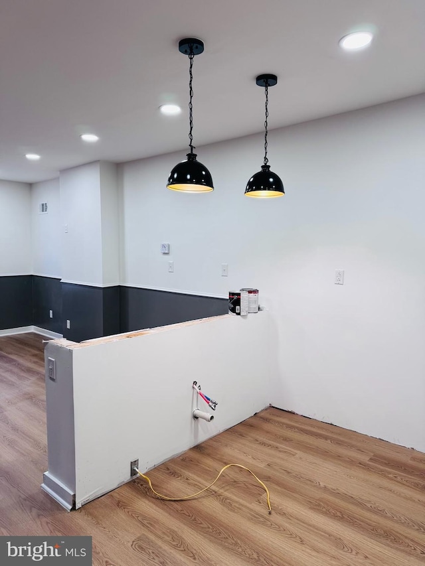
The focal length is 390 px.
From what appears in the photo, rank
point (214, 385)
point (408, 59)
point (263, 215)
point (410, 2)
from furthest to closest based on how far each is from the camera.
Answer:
point (263, 215), point (214, 385), point (408, 59), point (410, 2)

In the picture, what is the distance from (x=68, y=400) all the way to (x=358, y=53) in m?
2.43

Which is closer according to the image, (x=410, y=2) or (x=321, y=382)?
(x=410, y=2)

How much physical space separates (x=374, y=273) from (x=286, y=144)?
1.32 metres

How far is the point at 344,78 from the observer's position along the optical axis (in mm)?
2381

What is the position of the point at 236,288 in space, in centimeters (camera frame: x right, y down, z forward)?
(23, 6, 371)

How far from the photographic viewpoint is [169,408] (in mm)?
2586

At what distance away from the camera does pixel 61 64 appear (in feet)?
7.25

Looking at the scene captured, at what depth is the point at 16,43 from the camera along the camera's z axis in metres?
1.99

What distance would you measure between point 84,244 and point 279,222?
274cm

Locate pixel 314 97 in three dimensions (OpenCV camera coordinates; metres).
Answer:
(0.70, -1.28, 2.68)

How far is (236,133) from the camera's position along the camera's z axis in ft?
11.5

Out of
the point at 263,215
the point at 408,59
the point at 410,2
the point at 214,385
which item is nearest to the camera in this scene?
the point at 410,2

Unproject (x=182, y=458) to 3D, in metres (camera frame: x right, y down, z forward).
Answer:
(-0.21, 1.20, 2.63)

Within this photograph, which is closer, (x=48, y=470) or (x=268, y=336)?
(x=48, y=470)

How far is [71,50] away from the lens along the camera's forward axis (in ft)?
6.75

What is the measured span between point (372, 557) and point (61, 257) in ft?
17.4

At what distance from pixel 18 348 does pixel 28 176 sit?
8.23ft

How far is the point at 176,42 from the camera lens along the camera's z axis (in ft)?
6.50

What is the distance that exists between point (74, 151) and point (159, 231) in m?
1.24

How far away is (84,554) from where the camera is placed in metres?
1.77

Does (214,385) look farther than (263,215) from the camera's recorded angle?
No

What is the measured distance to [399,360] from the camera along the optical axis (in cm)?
282
